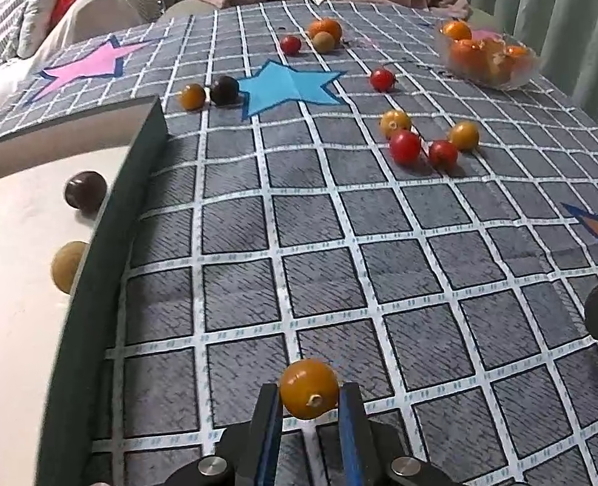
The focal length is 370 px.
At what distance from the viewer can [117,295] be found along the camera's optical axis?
6.68 inches

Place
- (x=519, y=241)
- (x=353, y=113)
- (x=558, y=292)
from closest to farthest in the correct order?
(x=558, y=292) → (x=519, y=241) → (x=353, y=113)

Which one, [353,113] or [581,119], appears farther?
[581,119]

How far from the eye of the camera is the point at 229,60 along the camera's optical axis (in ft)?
1.246

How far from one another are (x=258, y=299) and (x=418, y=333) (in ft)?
0.243

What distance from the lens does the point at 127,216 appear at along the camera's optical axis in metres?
0.193

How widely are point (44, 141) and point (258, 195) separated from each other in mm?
203

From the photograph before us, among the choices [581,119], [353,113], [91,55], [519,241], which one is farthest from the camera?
[91,55]

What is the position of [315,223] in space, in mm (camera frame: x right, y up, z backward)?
(9, 11, -202)

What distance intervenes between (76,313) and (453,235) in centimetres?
19.0

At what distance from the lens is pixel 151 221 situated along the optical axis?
202mm

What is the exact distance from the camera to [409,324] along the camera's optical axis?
15.9cm

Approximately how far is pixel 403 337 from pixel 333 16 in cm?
55.6

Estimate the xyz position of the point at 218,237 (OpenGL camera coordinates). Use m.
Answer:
(-0.042, 0.003, -0.192)

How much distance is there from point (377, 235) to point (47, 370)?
0.593 feet

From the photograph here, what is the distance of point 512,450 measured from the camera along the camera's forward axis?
4.61 inches

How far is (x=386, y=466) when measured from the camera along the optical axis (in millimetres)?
73

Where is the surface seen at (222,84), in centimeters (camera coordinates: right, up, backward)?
(-6.4, 13.5, -29.1)

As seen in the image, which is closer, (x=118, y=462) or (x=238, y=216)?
(x=118, y=462)

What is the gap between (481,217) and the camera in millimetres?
207

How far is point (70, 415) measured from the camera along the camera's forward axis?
110mm

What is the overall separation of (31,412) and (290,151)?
0.214 meters

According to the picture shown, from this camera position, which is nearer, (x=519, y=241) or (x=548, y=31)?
(x=519, y=241)
